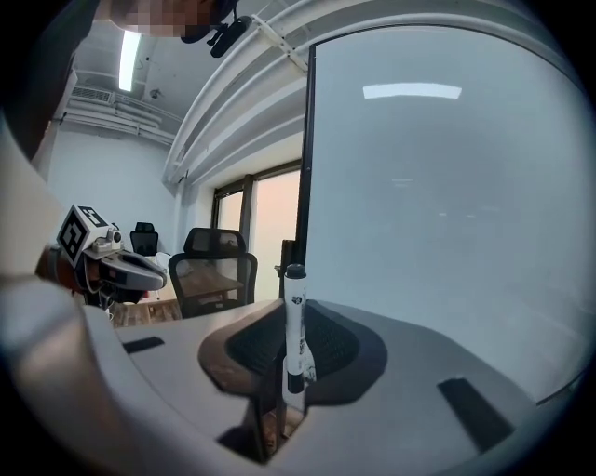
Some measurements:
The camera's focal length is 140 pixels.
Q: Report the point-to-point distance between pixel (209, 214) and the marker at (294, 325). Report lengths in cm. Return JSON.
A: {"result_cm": 238}
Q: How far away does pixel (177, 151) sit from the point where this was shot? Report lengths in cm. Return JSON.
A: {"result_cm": 118}
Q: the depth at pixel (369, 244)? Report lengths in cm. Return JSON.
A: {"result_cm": 16}
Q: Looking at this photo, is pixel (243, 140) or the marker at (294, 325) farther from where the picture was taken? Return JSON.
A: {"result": "pixel (243, 140)"}
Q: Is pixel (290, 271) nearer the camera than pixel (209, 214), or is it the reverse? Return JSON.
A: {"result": "pixel (290, 271)"}
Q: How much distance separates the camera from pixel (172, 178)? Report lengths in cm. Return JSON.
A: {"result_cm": 195}
